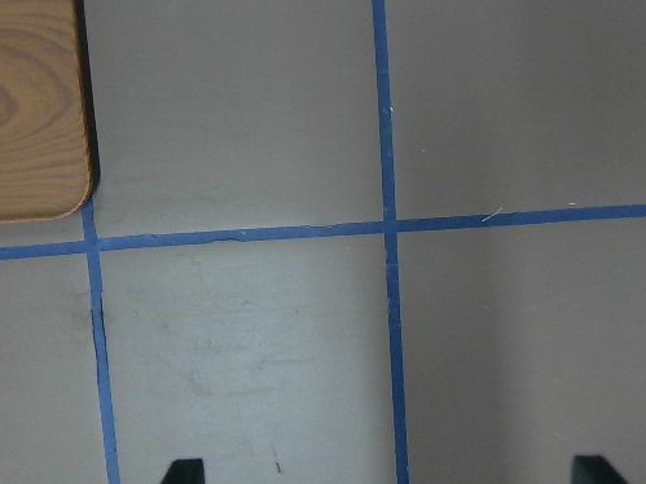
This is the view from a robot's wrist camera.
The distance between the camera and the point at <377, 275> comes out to 0.483 m.
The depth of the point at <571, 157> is 0.470 m.
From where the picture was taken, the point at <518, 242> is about 0.476 m away.
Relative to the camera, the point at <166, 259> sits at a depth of 0.489 m.
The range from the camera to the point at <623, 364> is 0.480 m.
